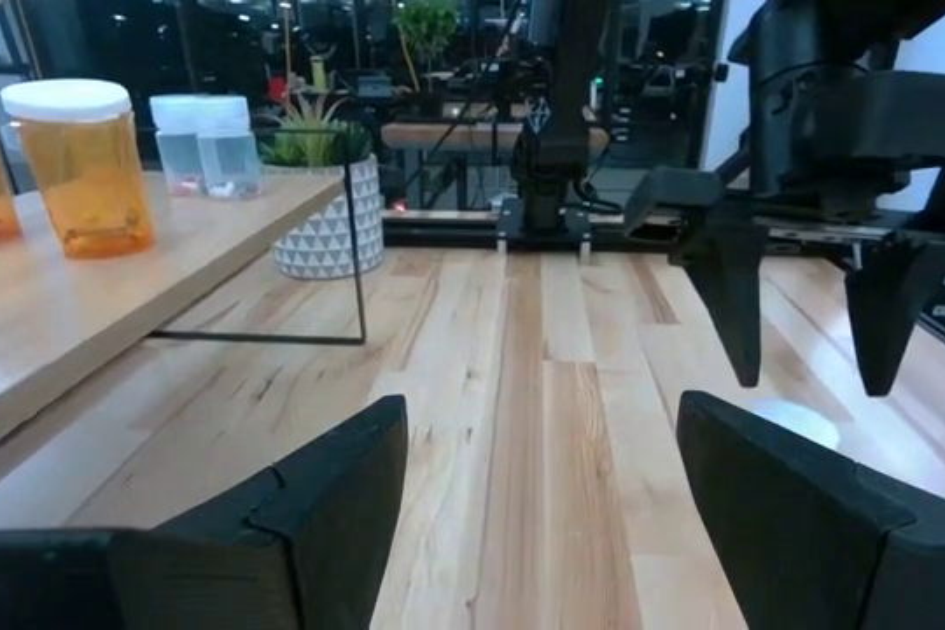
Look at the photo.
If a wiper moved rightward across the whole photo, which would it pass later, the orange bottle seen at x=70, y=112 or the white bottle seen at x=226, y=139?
the white bottle
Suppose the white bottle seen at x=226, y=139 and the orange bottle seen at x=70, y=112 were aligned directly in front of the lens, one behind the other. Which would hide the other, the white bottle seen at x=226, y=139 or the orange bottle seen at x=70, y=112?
the orange bottle
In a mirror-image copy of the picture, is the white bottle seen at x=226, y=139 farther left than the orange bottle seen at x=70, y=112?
yes
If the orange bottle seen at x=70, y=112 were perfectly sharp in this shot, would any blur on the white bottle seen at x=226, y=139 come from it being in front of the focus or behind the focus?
behind the focus
